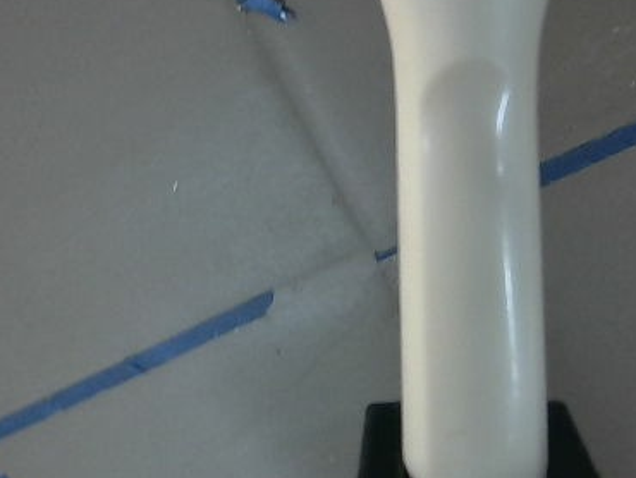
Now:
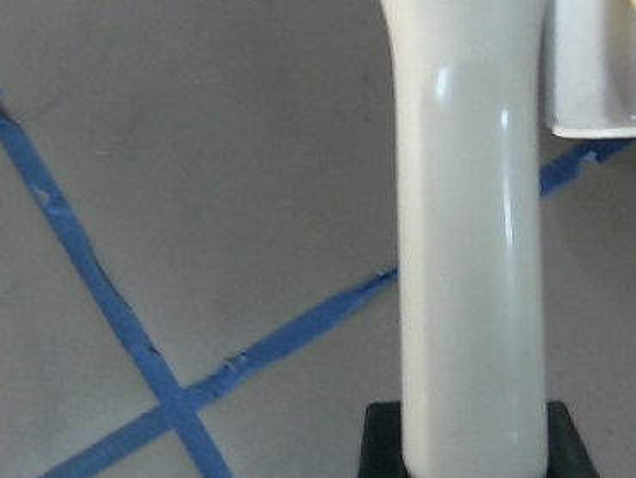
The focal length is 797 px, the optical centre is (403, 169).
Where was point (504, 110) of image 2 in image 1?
moved
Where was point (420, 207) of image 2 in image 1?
moved
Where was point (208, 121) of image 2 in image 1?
out of view
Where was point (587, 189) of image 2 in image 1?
out of view
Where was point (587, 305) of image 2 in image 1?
out of view
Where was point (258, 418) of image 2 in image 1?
out of view
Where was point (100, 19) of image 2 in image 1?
out of view
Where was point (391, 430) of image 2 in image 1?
on the gripper
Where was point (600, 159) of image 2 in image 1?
out of view
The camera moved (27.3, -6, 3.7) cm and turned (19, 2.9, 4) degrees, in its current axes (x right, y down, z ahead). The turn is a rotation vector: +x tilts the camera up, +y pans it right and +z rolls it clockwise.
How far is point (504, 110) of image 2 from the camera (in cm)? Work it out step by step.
Same point in image 1: it moved, so can't triangulate
Depth by eye: about 12.3 cm
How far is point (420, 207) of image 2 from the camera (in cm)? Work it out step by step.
Same point in image 1: it moved, so can't triangulate
Depth by eye: about 12.4 cm
